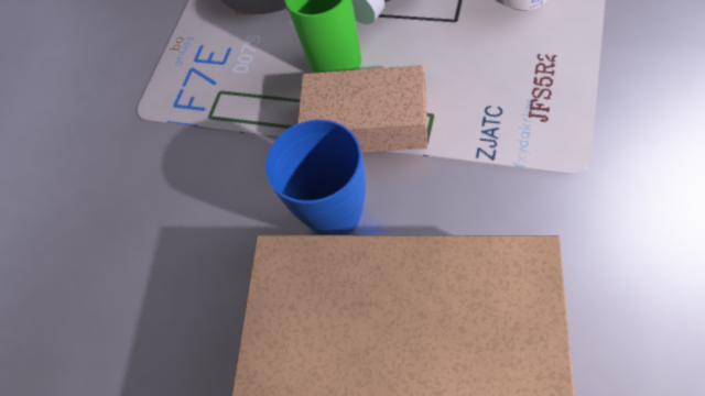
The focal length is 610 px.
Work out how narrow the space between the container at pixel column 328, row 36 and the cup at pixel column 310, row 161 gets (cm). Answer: about 8.1 centimeters
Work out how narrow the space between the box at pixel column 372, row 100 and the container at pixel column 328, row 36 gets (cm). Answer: about 1.3 centimeters
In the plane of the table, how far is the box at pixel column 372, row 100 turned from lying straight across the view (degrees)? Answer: about 2°
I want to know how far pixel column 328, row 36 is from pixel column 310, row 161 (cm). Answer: about 9.0 centimeters
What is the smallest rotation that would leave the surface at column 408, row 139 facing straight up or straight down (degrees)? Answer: about 90°
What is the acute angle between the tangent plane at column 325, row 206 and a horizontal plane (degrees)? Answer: about 89°
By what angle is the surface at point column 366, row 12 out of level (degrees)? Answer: about 90°
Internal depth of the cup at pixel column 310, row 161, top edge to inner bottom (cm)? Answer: about 6.9 centimeters
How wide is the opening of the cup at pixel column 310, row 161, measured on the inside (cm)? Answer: about 5.2 centimeters
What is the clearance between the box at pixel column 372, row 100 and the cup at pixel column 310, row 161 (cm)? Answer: about 2.2 centimeters
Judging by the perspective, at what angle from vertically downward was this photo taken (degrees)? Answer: about 30°
